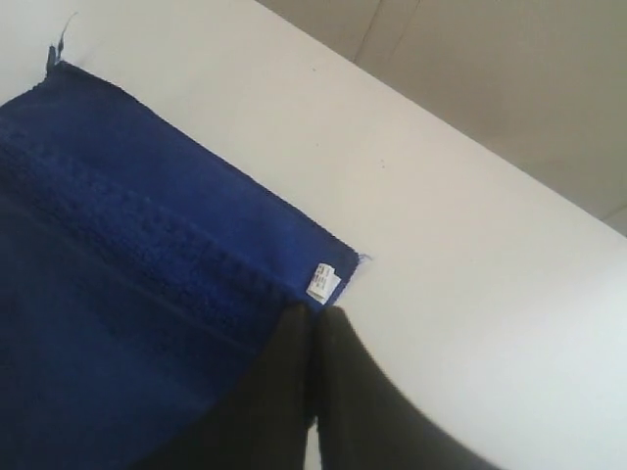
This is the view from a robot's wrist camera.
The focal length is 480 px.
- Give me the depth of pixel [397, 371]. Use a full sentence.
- Looking through the camera, pixel [397, 371] is about 13.7 inches away.
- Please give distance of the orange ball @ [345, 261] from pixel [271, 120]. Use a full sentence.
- I can't answer that: there isn't an orange ball in the photo.
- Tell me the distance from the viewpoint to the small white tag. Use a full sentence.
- The small white tag lies at roughly 14.3 inches from the camera.
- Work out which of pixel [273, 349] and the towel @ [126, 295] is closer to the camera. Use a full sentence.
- Between pixel [273, 349] and the towel @ [126, 295], the one more in the foreground is pixel [273, 349].
